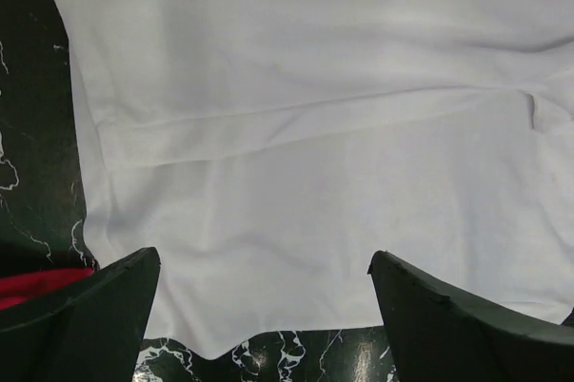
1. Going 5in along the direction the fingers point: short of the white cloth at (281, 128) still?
yes
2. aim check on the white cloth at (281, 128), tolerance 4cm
no
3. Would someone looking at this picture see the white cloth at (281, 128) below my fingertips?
no
